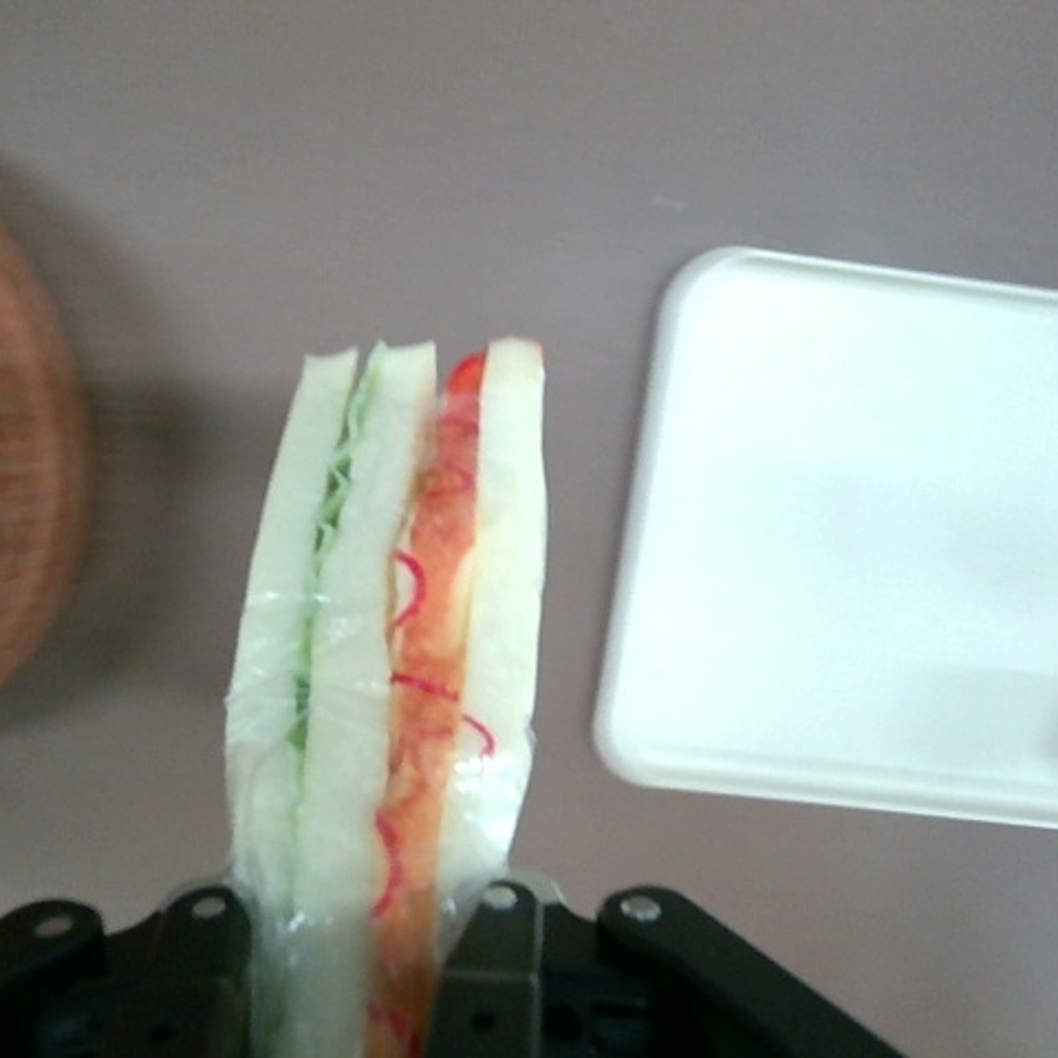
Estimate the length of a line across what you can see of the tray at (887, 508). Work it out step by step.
Real size ≈ 26.9 cm
Edge pixels: (890, 810), (946, 278)
Apparent size = √((946 − 890)² + (810 − 278)²) = 535 px
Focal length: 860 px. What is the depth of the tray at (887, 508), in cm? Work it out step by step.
Distance = focal length × real size ÷ apparent size = 860 × 26.9 ÷ 535 = 43.2 cm
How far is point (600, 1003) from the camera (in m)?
0.10
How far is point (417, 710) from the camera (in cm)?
12.1
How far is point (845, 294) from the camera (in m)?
0.39
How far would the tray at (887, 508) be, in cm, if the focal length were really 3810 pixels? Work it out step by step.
Distance = focal length × real size ÷ apparent size = 3810 × 26.9 ÷ 535 = 191.6 cm
